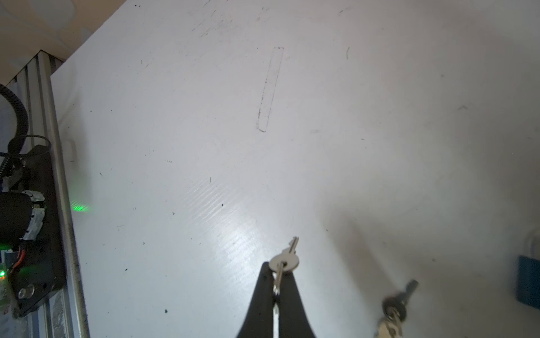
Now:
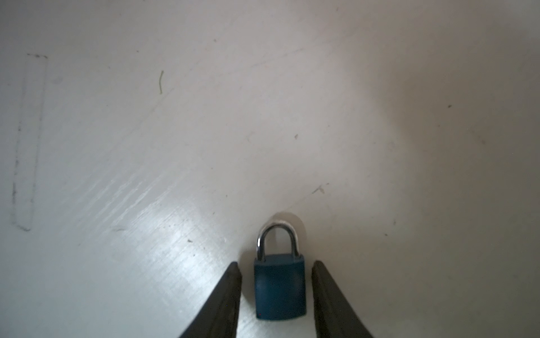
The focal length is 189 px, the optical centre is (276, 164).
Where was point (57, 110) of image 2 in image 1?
[288, 70]
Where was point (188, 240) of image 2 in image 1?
[361, 137]
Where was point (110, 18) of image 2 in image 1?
[321, 25]
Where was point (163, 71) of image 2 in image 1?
[350, 46]
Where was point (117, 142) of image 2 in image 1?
[320, 84]
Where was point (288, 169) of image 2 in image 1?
[437, 95]
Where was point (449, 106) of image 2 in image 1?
out of view
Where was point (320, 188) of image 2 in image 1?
[464, 107]
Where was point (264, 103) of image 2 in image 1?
[418, 57]
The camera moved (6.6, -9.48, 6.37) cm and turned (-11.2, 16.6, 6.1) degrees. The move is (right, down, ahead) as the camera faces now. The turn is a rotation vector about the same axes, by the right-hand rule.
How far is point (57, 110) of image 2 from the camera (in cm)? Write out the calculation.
Match in image 1: (288, 70)
Lens distortion: small, but non-square pixels can throw off triangulation
Depth by eye: about 10.1 cm
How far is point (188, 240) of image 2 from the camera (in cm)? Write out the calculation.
Match in image 1: (361, 137)
Lens distortion: small
With the camera's turn undone = (361, 137) rotated by (11.2, -16.6, -6.1) degrees = (299, 95)
Shift in y = 95 - 240 = -145 px
Pixels from centre = 95 - 164 = -69 px
Depth = (focal length * move down - pixels from centre * move ahead) / shift = (189 * (-9.48) - (-69) * 6.37) / (-145) = (-1791.72 - (-439.53)) / (-145) = -1352.19 / (-145) = 9.3 cm
